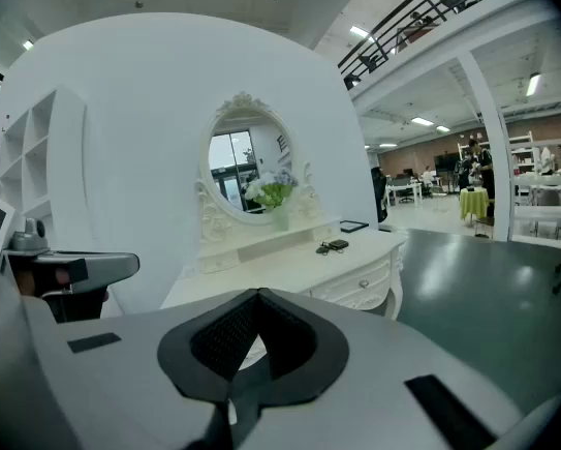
Depth reading at the spot at 282,112? Answer in cm. Tell me briefly.

Around 77.9 centimeters.

What depth would a depth sensor at the camera report for the spot at 348,193? Answer in cm. Tell me briefly.

102.9 centimeters, roughly.

Compute the depth of the spot at 375,142 in camera coordinates. Answer in cm. Tell me briefly.

Depth: 372.4 centimeters.

Estimate depth: the spot at 320,147. Answer in cm. Tell me briefly.

Approximately 89.9 centimeters.

What's the z-distance of the spot at 242,270 from the camera? Answer in cm. Tell me briefly.

Roughly 62.1 centimeters.

